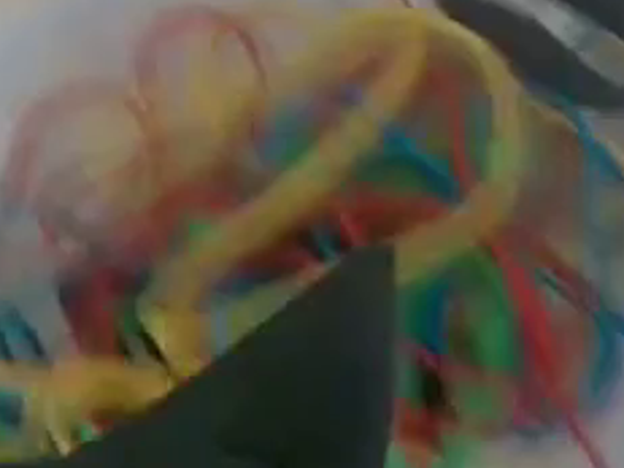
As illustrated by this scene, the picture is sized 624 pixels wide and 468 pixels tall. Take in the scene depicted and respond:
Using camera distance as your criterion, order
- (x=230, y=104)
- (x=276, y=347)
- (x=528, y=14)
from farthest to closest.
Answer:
(x=230, y=104) > (x=528, y=14) > (x=276, y=347)

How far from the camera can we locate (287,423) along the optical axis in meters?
0.076

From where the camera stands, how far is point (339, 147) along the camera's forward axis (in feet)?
0.590

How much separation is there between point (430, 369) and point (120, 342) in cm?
6.7

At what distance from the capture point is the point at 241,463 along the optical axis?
0.064m

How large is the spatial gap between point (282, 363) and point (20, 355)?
148 millimetres

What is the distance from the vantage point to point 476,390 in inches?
7.03

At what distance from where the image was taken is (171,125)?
19.4 centimetres

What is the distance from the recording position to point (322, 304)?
0.089 meters

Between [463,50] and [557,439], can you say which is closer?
[463,50]

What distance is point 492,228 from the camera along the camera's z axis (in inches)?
6.82

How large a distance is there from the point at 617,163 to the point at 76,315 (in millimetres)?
121

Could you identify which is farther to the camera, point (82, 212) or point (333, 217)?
point (82, 212)

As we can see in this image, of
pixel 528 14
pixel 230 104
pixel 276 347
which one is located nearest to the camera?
pixel 276 347

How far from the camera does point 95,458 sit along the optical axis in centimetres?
6.3

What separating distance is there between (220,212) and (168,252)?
14mm

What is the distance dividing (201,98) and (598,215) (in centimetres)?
8.8

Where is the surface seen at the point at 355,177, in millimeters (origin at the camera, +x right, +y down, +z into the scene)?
(9, -12, 178)

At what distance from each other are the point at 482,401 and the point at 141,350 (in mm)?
72

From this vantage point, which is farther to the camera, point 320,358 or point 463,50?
point 463,50

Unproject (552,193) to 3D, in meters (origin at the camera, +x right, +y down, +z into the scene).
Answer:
(0.049, -0.008, 0.173)

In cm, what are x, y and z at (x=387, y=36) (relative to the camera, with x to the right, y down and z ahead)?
(1.6, -4.1, 18.0)

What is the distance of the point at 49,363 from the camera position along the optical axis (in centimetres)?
20.6
